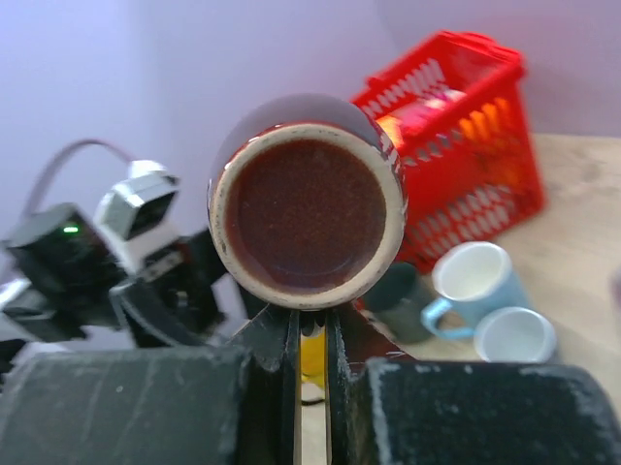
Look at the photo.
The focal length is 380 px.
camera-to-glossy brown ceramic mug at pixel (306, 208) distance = 8.7 cm
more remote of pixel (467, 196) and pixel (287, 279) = pixel (467, 196)
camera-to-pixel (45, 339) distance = 36.4 cm
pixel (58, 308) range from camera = 34.4 cm
